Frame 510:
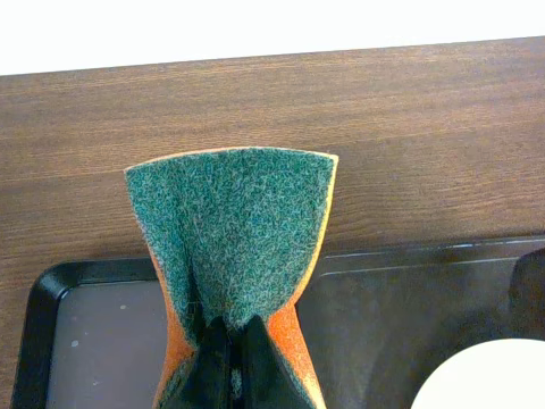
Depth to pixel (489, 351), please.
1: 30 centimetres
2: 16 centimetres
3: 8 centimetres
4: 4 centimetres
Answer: 1: 30 centimetres
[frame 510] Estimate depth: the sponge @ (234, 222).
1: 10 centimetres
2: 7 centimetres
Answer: 1: 10 centimetres
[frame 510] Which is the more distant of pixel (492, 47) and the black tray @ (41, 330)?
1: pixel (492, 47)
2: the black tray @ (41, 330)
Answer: 1: pixel (492, 47)
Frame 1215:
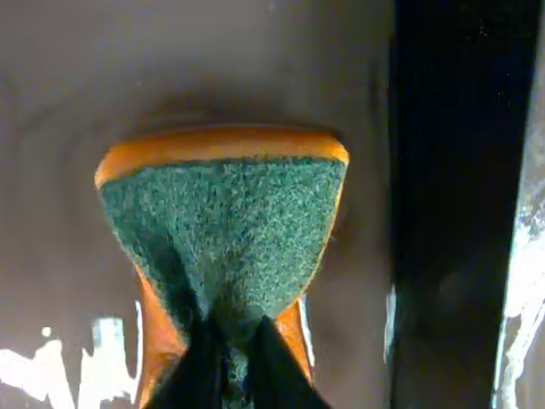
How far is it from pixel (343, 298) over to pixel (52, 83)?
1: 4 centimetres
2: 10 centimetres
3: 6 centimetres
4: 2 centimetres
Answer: 2: 10 centimetres
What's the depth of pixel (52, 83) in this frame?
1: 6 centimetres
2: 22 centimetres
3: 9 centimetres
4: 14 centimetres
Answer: 3: 9 centimetres
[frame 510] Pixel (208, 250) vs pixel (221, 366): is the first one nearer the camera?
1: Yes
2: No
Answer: 2: No
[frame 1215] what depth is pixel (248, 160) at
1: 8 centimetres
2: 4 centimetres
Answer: 1: 8 centimetres
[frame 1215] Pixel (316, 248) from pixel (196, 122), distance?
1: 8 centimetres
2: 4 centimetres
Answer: 2: 4 centimetres
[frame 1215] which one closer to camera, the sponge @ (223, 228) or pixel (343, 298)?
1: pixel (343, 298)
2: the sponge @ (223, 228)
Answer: 2: the sponge @ (223, 228)
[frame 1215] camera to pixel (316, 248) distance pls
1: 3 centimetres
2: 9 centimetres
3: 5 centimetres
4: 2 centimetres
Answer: 2: 9 centimetres
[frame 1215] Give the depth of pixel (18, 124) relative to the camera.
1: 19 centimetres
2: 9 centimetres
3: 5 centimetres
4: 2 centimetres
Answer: 2: 9 centimetres
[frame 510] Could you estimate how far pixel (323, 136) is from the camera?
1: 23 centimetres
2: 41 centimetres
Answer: 2: 41 centimetres
